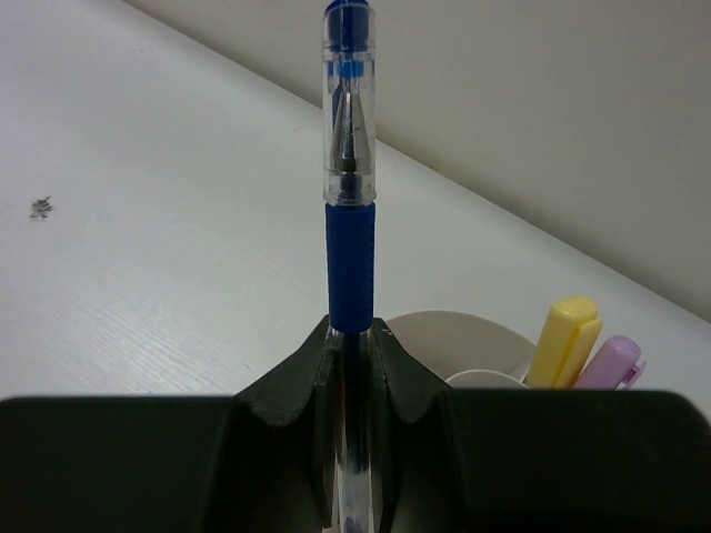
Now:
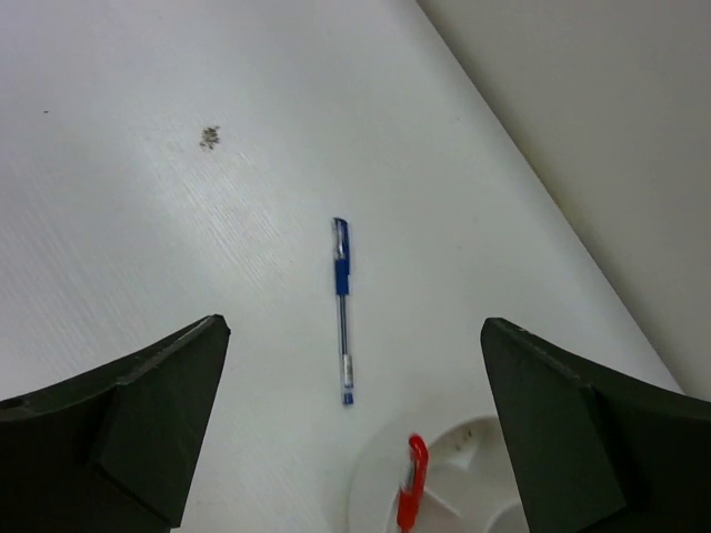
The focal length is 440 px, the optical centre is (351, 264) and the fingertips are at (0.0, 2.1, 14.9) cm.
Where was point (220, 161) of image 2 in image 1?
[57, 225]
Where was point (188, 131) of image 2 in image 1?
[16, 209]
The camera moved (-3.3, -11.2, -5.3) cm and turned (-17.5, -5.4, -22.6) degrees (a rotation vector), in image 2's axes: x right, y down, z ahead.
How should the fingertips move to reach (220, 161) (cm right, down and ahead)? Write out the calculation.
In image 1: (57, 225)
Lens distortion: small
With the camera's turn undone = (57, 225) rotated by (17.5, 5.4, 22.6) degrees = (149, -22)
Shift in y = -22 − 161 = -183 px
Pixels from centre = -22 − 264 = -286 px
Depth = (focal length × move down − pixels from centre × move ahead) ÷ shift = (440 × (-11.2) − (-286) × (-5.3)) ÷ (-183) = (-4928 − 1515.8) ÷ (-183) = -6443.8 ÷ (-183) = 35.2 cm
Right of the camera = (x − centre x) × depth ÷ focal length = (220 − 351) × 35.2 ÷ 440 = -10.5 cm
Down from the camera = (y − centre y) × depth ÷ focal length = (161 − 264) × 35.2 ÷ 440 = -8.2 cm
From the fingertips = (right, down, depth) − fingertips = (-10.5, -8.2, 35.2) − (0.0, 2.1, 14.9) = (-10.5, -10.3, 20.3) cm
Between the fingers? no
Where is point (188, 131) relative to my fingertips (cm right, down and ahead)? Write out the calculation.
In image 1: (16, 209)
Lens distortion: small
With the camera's turn undone = (16, 209) rotated by (17.5, 5.4, 22.6) degrees = (113, -57)
Shift in y = -57 − 131 = -188 px
Pixels from centre = -57 − 264 = -321 px
Depth = (focal length × move down − pixels from centre × move ahead) ÷ shift = (440 × (-11.2) − (-321) × (-5.3)) ÷ (-188) = (-4928 − 1701.3) ÷ (-188) = -6629.3 ÷ (-188) = 35.3 cm
Right of the camera ≈ -13.2 cm
Down from the camera ≈ -10.8 cm
From the fingertips = (right, down, depth) − fingertips = (-13.2, -10.8, 35.3) − (0.0, 2.1, 14.9) = (-13.2, -12.9, 20.4) cm
Between the fingers? no
